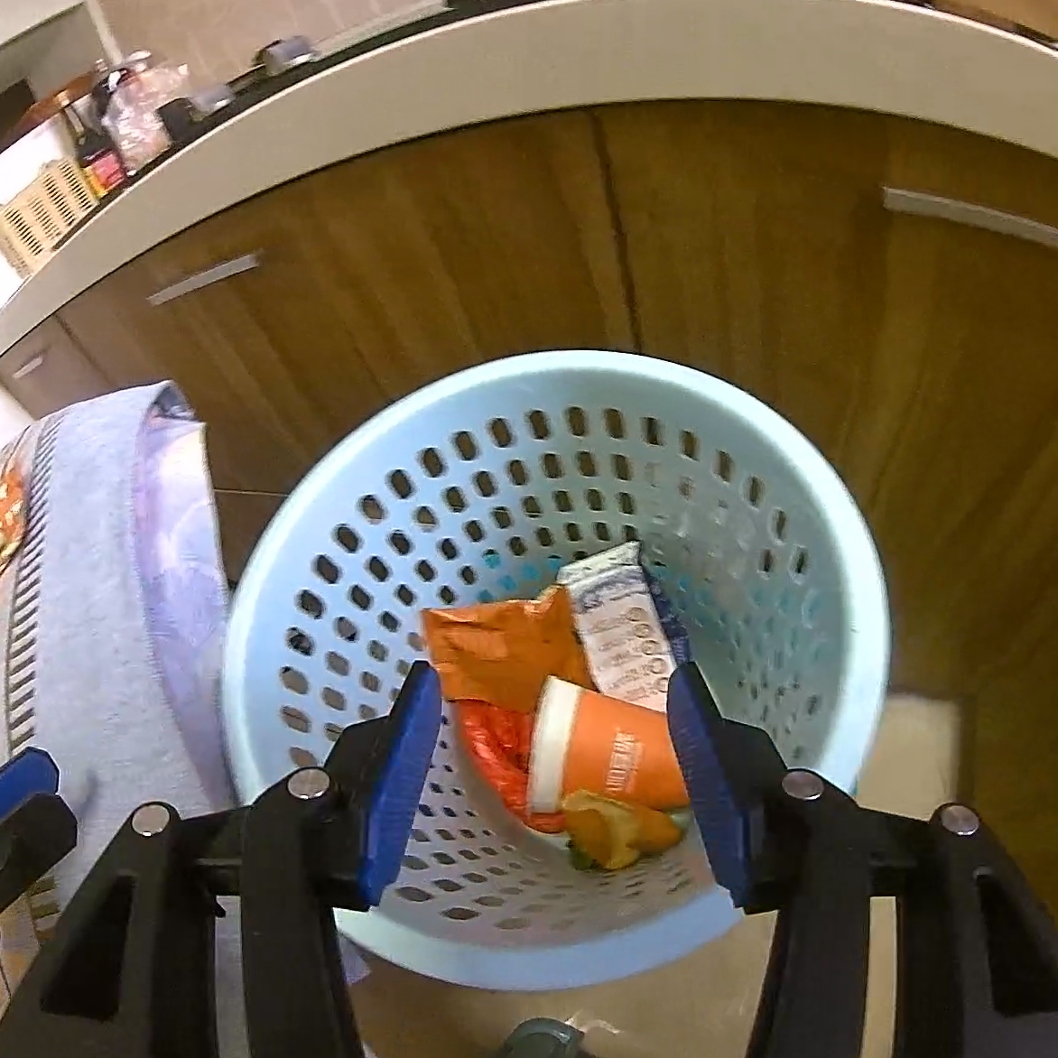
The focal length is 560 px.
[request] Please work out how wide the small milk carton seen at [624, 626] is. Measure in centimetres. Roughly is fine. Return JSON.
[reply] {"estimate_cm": 6}
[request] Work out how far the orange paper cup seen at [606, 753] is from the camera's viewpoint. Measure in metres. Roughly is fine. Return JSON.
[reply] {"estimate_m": 0.31}
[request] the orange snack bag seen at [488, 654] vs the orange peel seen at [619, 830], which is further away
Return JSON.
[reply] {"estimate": "orange snack bag"}
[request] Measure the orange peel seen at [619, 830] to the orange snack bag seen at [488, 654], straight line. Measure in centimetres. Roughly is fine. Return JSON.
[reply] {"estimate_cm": 14}
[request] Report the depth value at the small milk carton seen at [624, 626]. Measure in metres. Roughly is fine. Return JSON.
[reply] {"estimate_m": 0.34}
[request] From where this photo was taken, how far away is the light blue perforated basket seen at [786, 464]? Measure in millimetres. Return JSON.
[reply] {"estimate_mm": 208}
